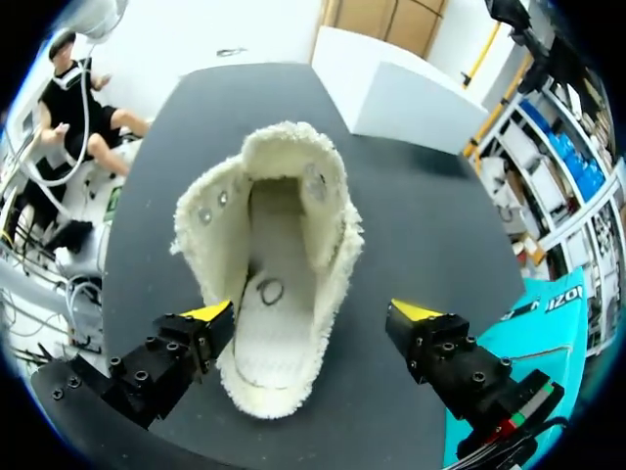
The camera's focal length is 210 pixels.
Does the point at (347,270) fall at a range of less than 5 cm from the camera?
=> No.
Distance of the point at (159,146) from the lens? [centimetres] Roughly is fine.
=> It's about 23 cm away.
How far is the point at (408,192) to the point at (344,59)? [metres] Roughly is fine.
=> ~0.27 m
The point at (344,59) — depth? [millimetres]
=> That's 279 mm.
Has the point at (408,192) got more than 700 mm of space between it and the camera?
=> No.
